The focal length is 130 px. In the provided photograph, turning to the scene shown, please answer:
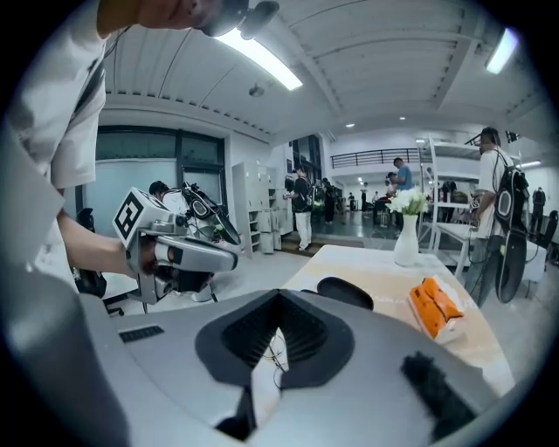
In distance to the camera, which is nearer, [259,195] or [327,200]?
[259,195]

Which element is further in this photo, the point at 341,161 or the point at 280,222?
the point at 341,161

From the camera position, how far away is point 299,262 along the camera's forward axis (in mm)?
2277

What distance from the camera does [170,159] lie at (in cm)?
179.3

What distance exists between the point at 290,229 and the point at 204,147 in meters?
2.808

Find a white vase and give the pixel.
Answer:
(407, 241)

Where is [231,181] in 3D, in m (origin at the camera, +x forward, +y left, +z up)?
(2.455, 1.000, 0.864)

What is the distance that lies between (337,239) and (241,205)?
6.873 ft

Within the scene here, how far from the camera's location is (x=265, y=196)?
2659 mm

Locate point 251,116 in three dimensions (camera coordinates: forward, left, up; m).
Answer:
(2.213, 0.634, 2.212)

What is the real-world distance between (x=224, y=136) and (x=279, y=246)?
267.4 centimetres

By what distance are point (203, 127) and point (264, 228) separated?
7.440ft

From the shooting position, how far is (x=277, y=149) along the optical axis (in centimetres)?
347.1

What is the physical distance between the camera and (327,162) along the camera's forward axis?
4.964m

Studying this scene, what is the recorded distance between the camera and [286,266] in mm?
2140

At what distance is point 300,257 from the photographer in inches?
95.92

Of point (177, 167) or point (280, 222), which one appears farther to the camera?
point (280, 222)

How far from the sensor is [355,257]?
0.545 metres
